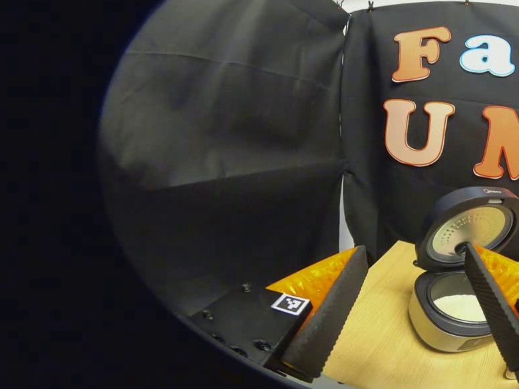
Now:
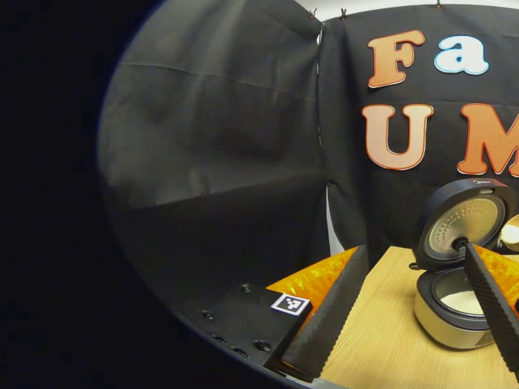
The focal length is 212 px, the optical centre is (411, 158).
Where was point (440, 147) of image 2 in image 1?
[459, 147]
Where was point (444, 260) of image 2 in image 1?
[445, 262]
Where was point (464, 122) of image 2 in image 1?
[485, 124]
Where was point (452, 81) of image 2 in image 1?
[477, 81]
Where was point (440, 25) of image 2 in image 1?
[468, 23]
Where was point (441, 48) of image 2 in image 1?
[467, 46]
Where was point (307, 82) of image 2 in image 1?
[331, 72]
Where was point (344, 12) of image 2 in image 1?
[371, 4]
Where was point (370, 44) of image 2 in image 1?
[397, 38]
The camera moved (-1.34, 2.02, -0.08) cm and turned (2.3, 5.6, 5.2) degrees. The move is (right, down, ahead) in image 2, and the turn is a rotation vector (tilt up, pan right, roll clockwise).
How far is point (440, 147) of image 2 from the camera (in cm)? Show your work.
Match in image 1: (459, 147)
Lens distortion: small
With the camera's turn undone = (459, 147) rotated by (-2.3, -5.6, -5.2) degrees = (437, 152)
Disparity in y = 152 - 147 = 5 px, too small to triangulate
Estimated depth ≈ 82.4 cm
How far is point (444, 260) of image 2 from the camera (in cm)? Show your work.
Match in image 1: (445, 262)
Lens distortion: too large to triangulate
Estimated depth ≈ 41.1 cm
